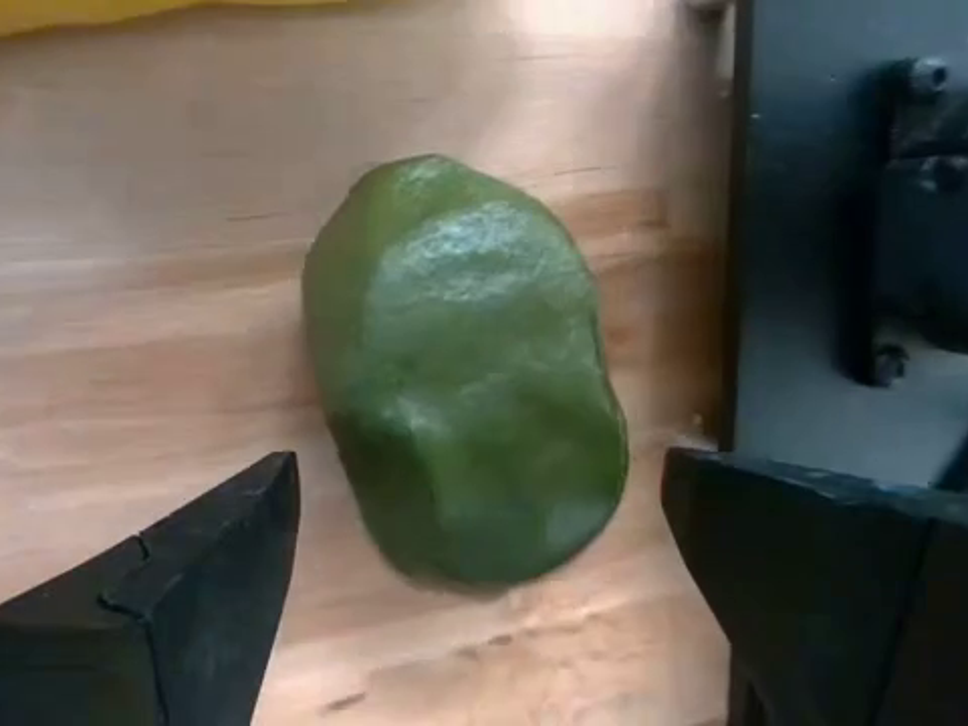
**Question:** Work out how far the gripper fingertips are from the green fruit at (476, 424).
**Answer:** ~1.7 centimetres

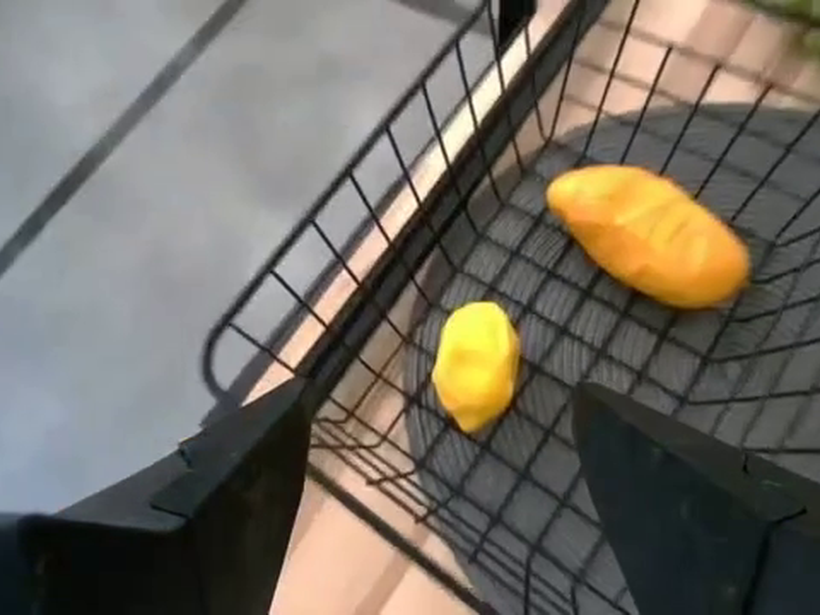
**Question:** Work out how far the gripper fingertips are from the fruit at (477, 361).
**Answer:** ~18.3 centimetres

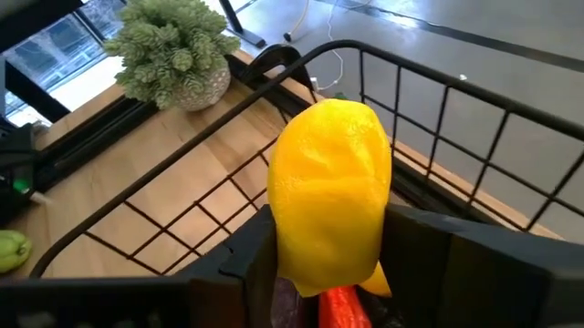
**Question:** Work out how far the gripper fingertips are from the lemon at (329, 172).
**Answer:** ~2.5 centimetres

